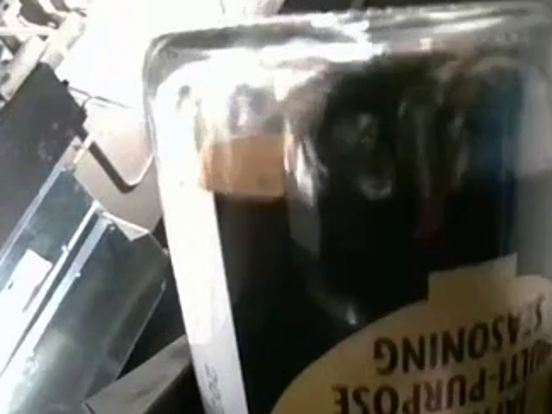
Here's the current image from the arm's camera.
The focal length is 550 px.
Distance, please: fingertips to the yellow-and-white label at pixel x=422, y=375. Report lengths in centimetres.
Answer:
3.9
